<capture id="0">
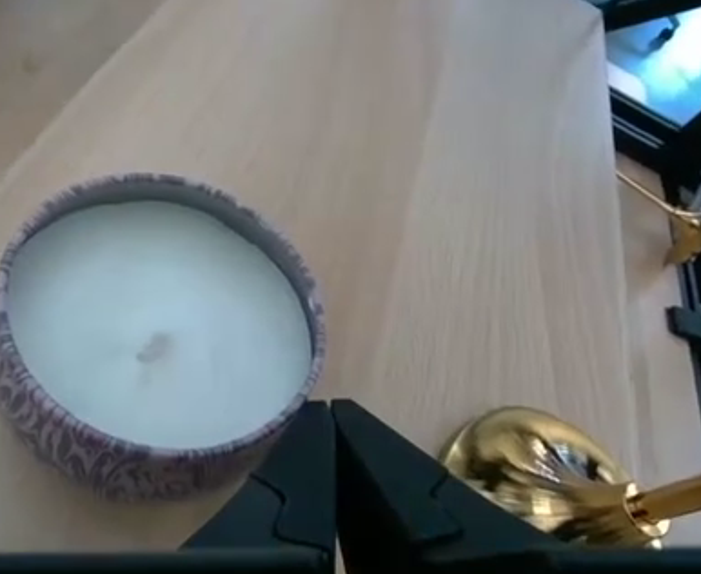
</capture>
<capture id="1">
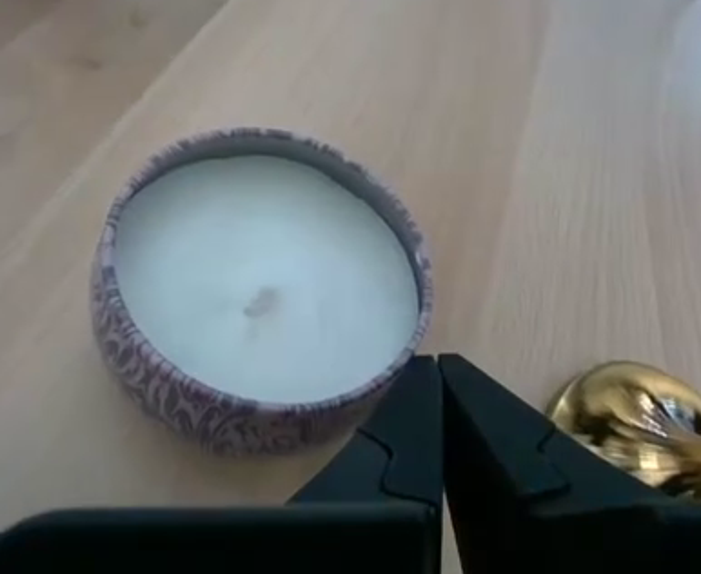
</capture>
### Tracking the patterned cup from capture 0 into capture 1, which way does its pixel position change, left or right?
right

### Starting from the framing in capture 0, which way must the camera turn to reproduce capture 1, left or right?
left

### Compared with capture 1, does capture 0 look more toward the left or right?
right

